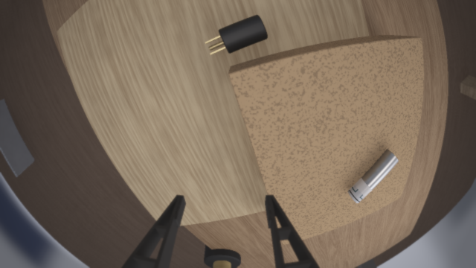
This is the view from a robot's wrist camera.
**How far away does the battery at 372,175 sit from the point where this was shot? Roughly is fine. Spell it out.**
Six inches

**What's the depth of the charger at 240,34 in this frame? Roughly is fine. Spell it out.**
Six inches

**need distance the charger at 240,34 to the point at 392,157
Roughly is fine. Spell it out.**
Eight inches

